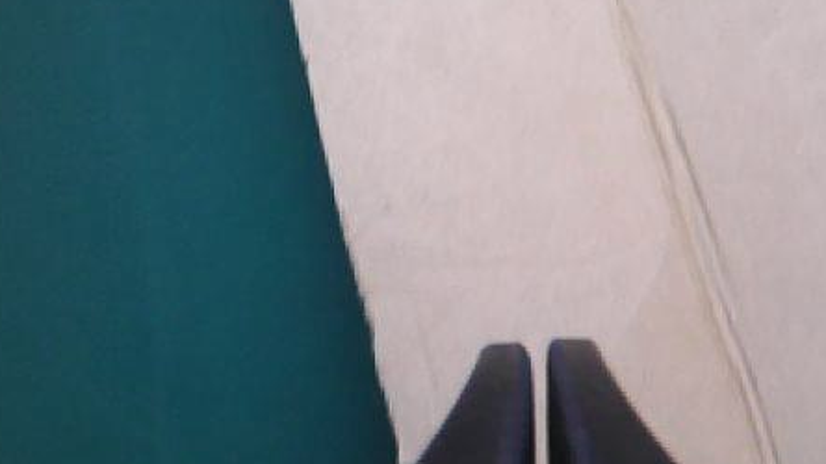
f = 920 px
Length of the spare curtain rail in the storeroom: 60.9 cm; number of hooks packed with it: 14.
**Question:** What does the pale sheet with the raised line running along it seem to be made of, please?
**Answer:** Cloth or fabric

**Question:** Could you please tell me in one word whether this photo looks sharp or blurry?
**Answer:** Blurry

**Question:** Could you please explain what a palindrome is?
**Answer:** A palindrome is a word or phrase that reads the same forwards and backwards, such as "level".

**Question:** Determine the axial distance between the fingertips and the teal-green cover @ (110, 232). Report lengths in inches. Reply in plain English.
**Answer:** 7.5 in.

**Question:** The teal-green cover @ (110, 232), left or right of the fingertips, and how much (inches)? Reply in plain English.
**Answer:** 5.7 in to the left.

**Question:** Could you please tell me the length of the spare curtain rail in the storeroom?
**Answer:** The spare curtain rail is 60.9 cm long.

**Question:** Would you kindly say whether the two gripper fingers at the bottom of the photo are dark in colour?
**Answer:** Yes, they are dark.

